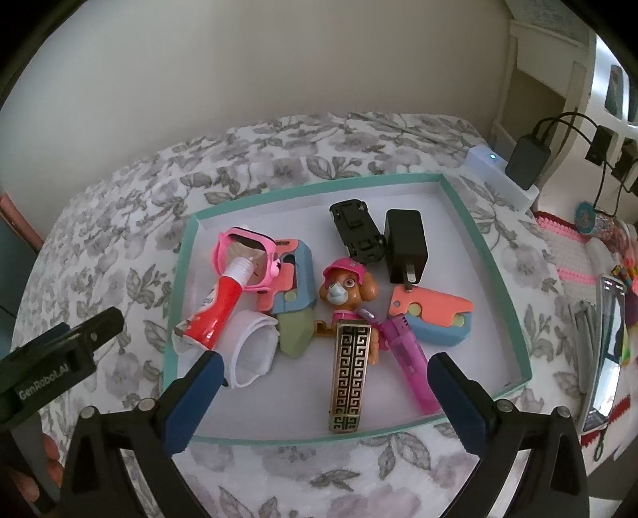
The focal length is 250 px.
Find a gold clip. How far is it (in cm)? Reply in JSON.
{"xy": [350, 375], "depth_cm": 15.1}
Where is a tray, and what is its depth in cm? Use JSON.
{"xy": [473, 265], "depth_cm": 21.0}
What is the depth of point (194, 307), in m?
0.222
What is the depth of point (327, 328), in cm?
19.0
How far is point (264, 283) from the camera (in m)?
0.188
